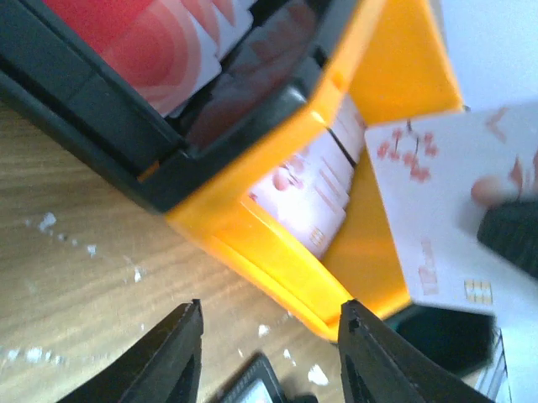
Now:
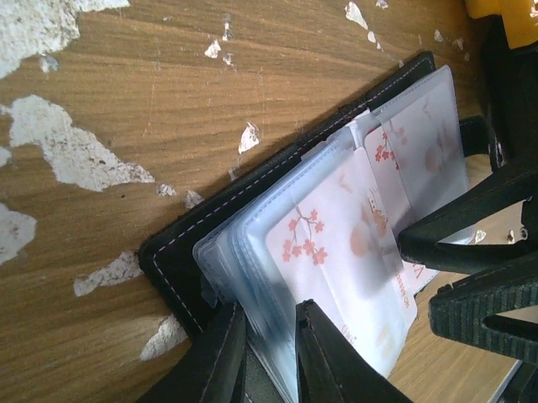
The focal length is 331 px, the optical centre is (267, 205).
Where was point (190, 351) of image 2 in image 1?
on the gripper
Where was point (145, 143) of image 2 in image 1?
out of view
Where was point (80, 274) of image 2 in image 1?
out of view
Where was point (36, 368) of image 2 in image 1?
out of view
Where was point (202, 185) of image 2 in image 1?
out of view
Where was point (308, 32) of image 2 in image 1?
out of view
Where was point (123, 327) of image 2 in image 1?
out of view
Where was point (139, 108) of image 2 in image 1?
out of view
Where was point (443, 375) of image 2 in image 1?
out of view
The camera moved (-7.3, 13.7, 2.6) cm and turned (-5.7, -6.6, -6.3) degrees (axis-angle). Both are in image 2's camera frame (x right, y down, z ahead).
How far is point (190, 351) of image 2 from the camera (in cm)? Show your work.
Match in image 1: it moves with the camera, so can't triangulate
Depth by eye ≈ 6.5 cm
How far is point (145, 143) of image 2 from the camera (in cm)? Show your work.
Match in image 1: out of view, so can't triangulate
Depth by eye ≈ 8.1 cm
